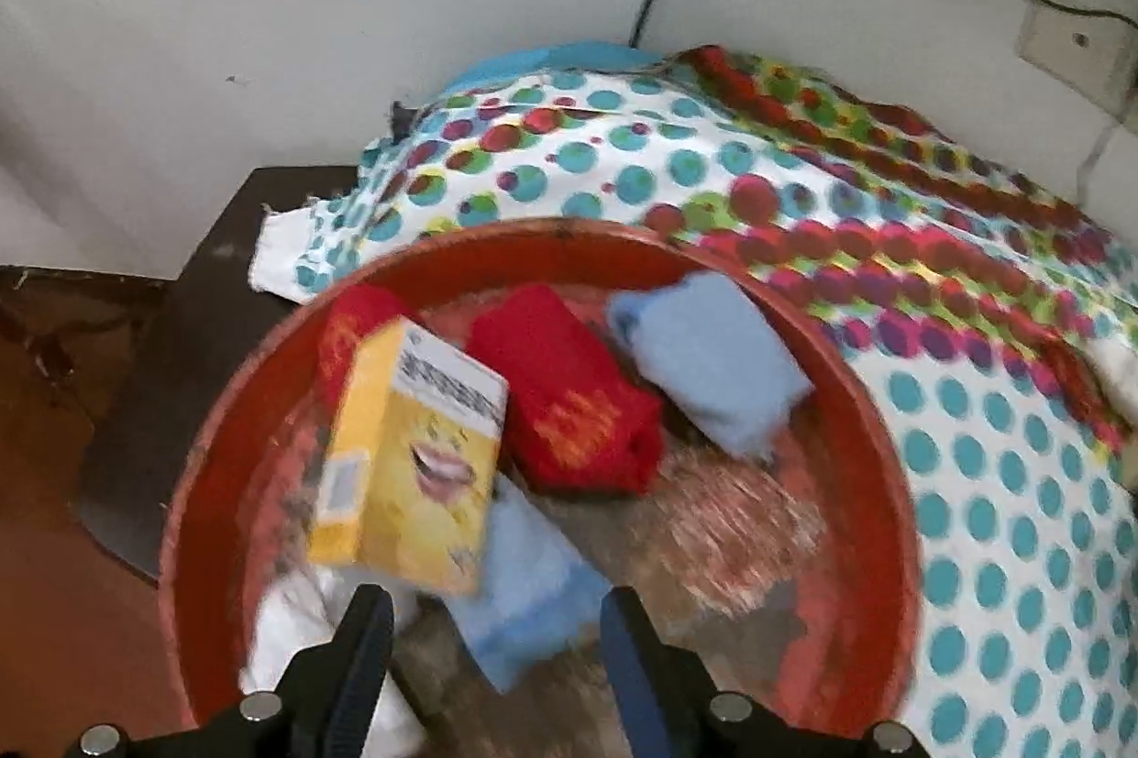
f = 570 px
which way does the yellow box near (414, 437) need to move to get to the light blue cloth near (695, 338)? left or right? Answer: Right
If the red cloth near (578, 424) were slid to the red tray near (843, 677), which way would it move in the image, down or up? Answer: Down
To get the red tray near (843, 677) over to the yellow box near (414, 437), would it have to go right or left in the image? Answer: Left
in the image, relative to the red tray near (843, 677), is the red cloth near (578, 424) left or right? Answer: Left
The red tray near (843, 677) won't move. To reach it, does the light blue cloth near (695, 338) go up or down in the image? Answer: Down
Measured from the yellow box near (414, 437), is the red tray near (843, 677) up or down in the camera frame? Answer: Down
